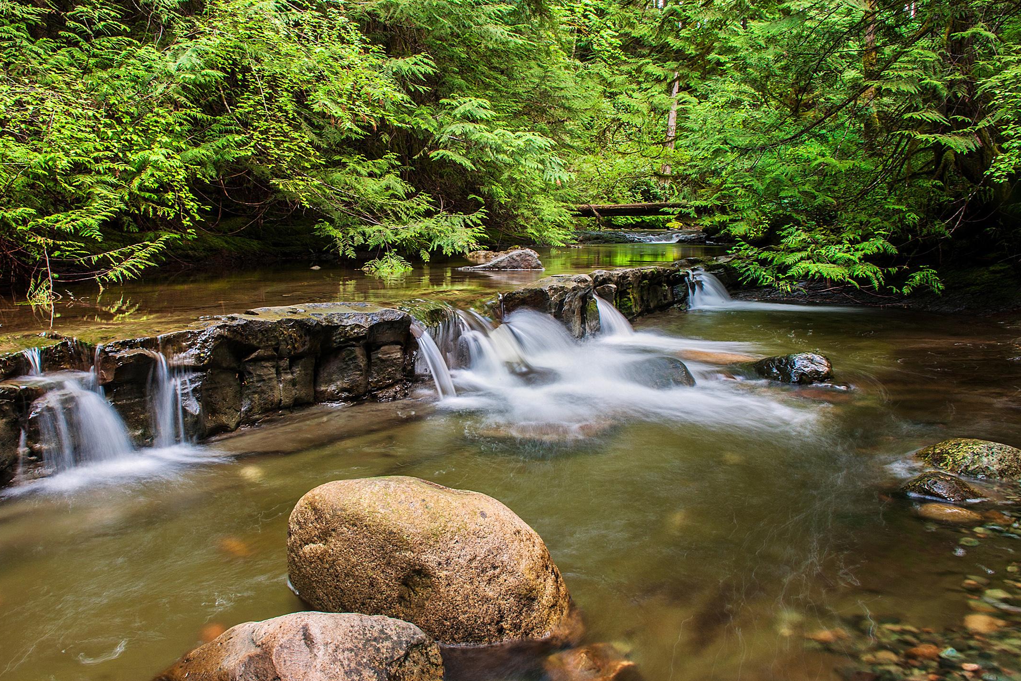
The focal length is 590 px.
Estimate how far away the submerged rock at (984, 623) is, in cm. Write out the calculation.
Opposite edges: (964, 617), (1005, 625)
Actual size ≈ 19.8 cm
Size in pixels = sqrt((1005 - 964)^2 + (625 - 617)^2) = 42 px
Depth = focal length * actual size / size in pixels = 590 * 19.8 / 42 = 278.1 cm
